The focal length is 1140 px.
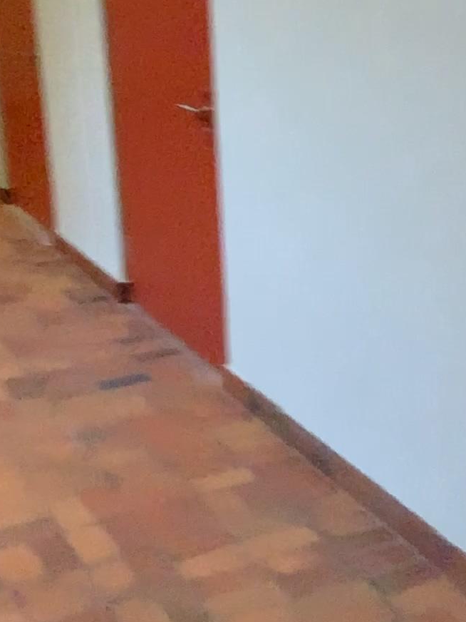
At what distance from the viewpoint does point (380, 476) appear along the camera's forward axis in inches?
129

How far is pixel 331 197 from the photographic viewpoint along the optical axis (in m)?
3.18

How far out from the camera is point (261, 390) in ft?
12.8

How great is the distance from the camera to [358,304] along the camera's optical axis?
124 inches

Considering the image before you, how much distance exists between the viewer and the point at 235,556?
302cm

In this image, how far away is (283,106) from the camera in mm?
3347

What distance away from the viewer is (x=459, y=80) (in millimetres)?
2500

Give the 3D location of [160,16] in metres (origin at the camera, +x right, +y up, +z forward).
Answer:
(-0.25, 1.04, 3.98)

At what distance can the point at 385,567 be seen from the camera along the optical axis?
2.92 m

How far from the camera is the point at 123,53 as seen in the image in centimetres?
430

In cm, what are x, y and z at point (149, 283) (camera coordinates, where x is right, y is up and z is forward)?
(-32, 11, 446)
